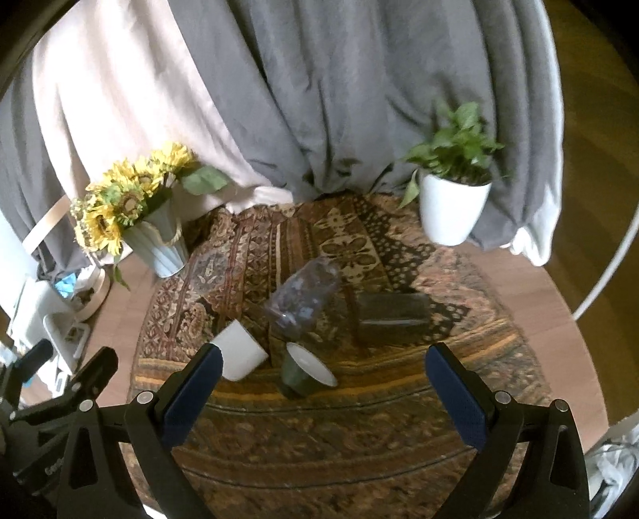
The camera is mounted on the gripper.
Query: Next: the surface at 467,380 or the surface at 272,397, which is closer to the camera?
Result: the surface at 467,380
Query: Does the surface at 423,246 or the surface at 448,205 sit farther from the camera?
Result: the surface at 423,246
Query: Out of the surface at 211,415 and the surface at 338,135, which is closer in?
Result: the surface at 211,415
Query: please estimate depth for the surface at 320,126
Use m.
Result: 0.412 meters
